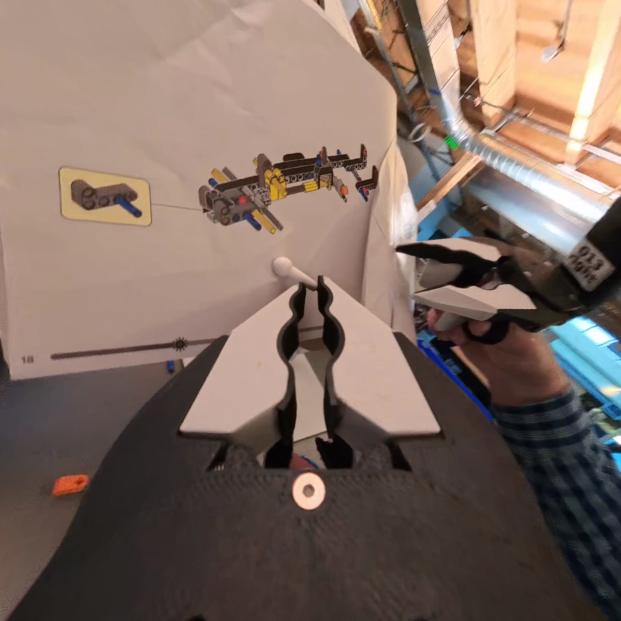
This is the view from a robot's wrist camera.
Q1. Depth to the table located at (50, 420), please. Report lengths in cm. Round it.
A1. ~18 centimeters

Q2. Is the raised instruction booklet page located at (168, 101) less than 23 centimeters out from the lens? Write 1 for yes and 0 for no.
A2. 1

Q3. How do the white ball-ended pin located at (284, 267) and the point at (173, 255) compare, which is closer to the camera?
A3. the point at (173, 255)

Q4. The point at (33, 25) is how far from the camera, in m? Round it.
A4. ~0.09 meters

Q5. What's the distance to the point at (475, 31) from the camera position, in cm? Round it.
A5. ~283 centimeters

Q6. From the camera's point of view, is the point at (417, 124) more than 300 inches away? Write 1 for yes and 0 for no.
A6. 0

